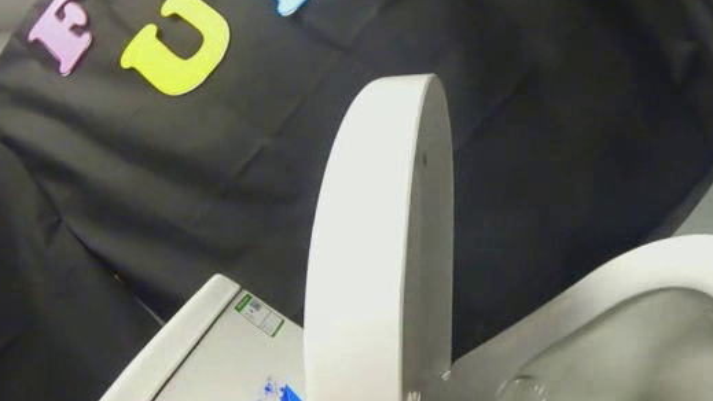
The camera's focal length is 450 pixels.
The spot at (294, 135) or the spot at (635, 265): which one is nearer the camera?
spot at (635, 265)
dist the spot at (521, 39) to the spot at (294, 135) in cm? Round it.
60
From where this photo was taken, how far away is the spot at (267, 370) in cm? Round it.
45
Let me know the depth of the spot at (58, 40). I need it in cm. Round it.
114
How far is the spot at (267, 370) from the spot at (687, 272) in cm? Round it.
43
